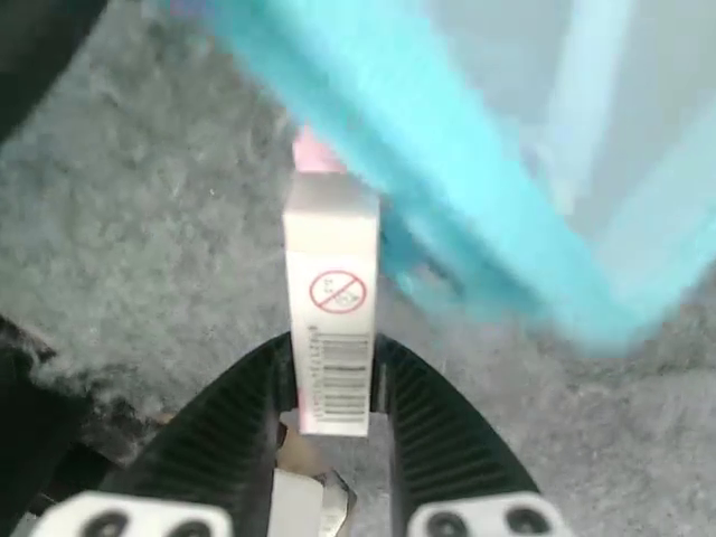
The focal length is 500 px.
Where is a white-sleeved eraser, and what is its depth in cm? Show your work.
Position in the image: (332, 324)
Opposite edges: (288, 285), (376, 285)
Size in the image = 376 - 288 = 88 px
Actual size: about 1.8 cm
Distance from the camera = focal length * actual size / size in the image = 500 * 1.8 / 88 = 10.2 cm
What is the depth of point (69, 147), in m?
0.184
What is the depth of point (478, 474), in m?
0.087
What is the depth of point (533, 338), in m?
0.216
